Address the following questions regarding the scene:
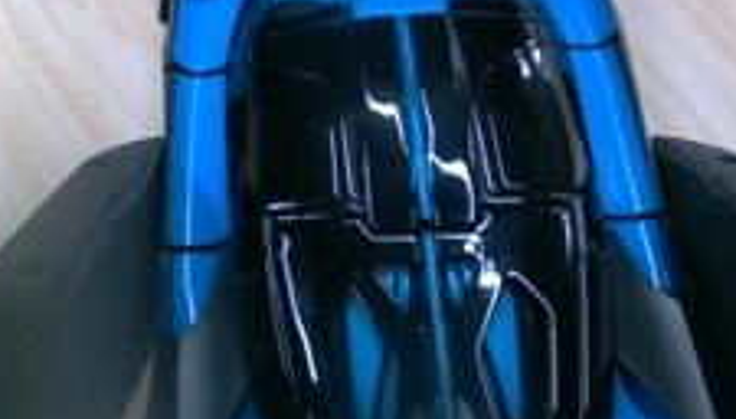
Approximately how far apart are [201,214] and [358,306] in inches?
0.79

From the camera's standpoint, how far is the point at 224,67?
0.082 m

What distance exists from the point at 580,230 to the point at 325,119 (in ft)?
0.097

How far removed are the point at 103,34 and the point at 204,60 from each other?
0.054 m

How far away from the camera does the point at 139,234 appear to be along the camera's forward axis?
77 mm

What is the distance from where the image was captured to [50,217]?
0.234 feet

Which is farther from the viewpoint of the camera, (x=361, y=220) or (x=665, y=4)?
(x=665, y=4)

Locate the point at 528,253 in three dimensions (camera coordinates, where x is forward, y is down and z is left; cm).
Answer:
(7.5, 0.4, -1.6)

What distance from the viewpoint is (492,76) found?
7.9 centimetres

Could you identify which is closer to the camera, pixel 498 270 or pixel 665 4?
pixel 498 270

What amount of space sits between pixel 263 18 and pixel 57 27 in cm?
6.4

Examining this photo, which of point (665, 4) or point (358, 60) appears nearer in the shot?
point (358, 60)

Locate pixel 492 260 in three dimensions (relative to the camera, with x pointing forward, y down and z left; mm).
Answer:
(74, 5, -13)

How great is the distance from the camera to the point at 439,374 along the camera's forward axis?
7.2 centimetres

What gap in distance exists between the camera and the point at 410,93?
3.04 inches

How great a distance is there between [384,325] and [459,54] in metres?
0.031

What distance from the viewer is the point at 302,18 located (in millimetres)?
81

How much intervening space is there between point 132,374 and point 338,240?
2.8 centimetres

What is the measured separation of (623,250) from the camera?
77 mm

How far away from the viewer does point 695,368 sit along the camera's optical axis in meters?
0.073

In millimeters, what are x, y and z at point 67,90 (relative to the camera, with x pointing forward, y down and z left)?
(122, -21, 53)
